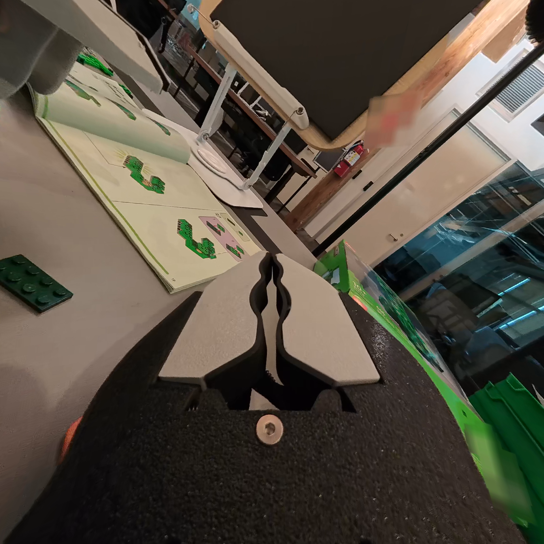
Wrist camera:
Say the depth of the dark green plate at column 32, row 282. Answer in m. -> approx. 0.114 metres
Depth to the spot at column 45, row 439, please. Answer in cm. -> approx. 8.7 centimetres
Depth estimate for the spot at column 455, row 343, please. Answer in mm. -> approx. 2839 millimetres
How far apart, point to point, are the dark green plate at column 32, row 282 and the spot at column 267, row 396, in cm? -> approx. 15.6 centimetres
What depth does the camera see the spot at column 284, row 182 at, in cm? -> approx. 193.7 centimetres
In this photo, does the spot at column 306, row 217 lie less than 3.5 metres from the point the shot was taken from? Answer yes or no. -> yes
